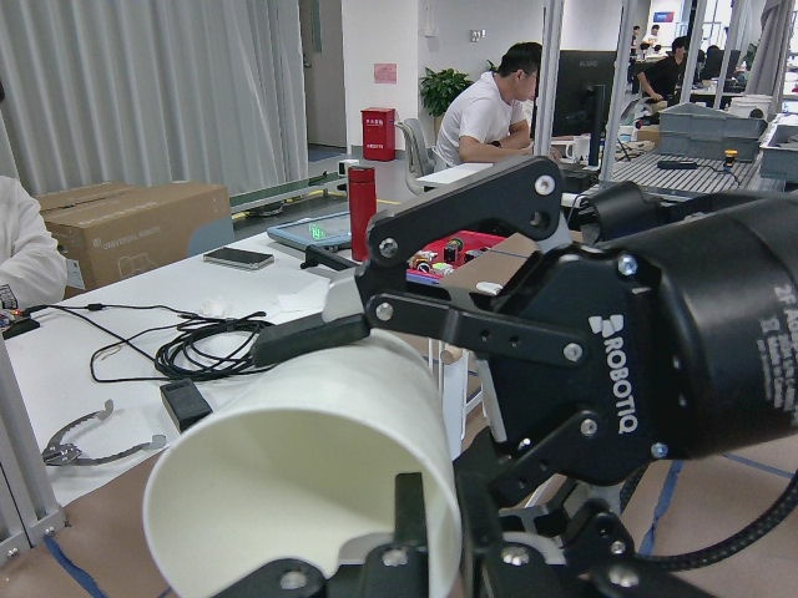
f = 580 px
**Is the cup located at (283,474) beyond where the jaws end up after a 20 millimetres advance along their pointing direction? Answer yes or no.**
yes

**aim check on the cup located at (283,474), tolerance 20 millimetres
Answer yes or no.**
no

